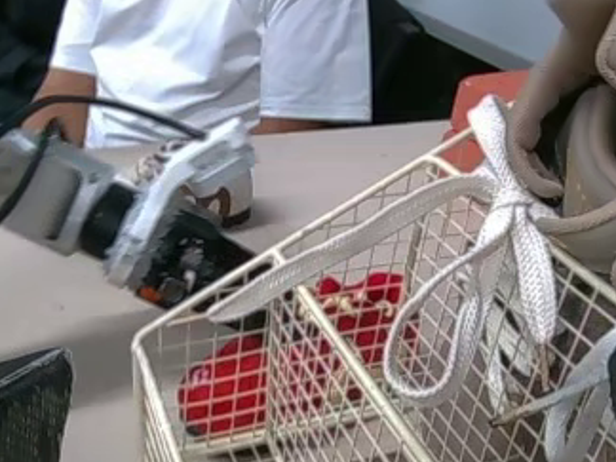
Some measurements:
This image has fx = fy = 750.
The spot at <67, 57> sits 1.02 m from the camera.
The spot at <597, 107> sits 0.26 m from the camera.
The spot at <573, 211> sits 0.25 m from the camera.
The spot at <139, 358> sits 0.30 m from the camera.
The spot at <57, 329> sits 0.47 m from the camera.
